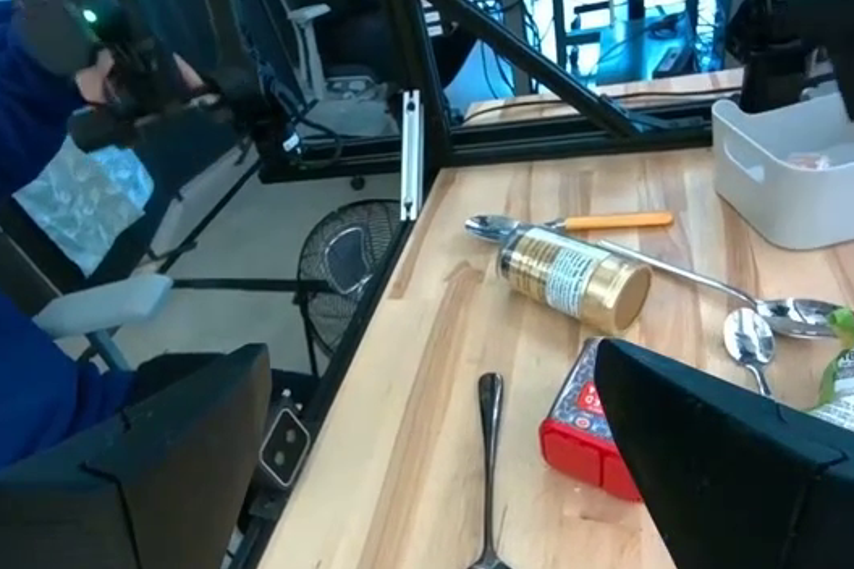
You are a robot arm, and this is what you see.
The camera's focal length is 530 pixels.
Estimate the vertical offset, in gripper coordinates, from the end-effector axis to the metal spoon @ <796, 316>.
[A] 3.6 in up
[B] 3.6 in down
[B] 3.6 in down
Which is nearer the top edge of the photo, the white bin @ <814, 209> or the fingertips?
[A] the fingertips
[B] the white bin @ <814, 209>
[B] the white bin @ <814, 209>
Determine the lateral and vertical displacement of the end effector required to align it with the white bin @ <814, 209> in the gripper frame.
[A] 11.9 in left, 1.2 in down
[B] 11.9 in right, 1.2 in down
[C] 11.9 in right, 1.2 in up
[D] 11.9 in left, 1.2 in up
[B] 11.9 in right, 1.2 in down
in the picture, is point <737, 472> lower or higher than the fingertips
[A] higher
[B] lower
[B] lower
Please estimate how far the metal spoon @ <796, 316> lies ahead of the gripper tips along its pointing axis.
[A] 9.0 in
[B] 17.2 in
[A] 9.0 in
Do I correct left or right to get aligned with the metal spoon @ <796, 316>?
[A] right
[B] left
[A] right
